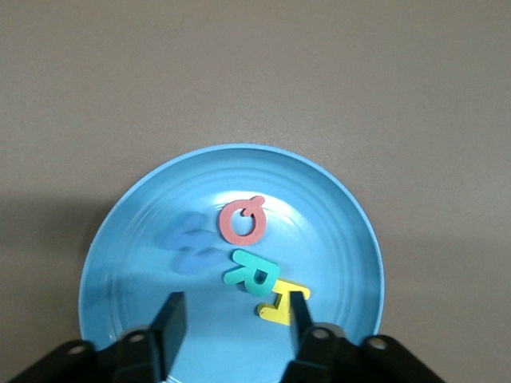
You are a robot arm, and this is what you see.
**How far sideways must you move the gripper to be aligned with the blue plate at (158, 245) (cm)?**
Left: 5.3 cm

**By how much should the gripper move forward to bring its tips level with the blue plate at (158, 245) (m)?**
0.041 m

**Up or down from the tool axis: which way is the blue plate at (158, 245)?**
Up

